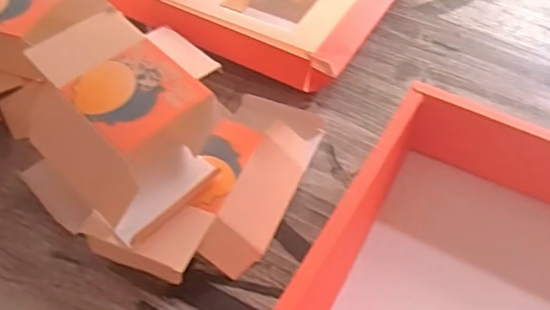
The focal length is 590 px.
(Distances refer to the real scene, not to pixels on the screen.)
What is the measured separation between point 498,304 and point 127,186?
30.0 cm

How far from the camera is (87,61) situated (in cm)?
47.4

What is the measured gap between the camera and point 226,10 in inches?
23.98

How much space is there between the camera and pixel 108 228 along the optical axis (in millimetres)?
435

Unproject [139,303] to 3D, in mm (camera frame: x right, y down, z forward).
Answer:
(-96, 103, 448)

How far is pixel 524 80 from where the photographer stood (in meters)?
0.57

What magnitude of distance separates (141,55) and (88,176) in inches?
4.23

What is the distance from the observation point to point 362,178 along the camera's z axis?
0.43 metres

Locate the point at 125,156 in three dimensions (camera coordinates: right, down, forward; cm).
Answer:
(-10.6, -0.1, 43.1)

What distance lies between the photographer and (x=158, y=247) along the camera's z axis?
0.42 meters

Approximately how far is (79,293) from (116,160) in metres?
0.10

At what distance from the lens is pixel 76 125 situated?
447 millimetres

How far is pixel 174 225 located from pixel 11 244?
0.14 meters

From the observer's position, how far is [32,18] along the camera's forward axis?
19.96 inches

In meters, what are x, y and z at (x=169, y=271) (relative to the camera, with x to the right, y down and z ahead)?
(-0.071, 0.077, 0.421)

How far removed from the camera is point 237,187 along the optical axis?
0.46 meters

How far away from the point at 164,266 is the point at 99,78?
15.7 cm

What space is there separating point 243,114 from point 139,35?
11.9 cm
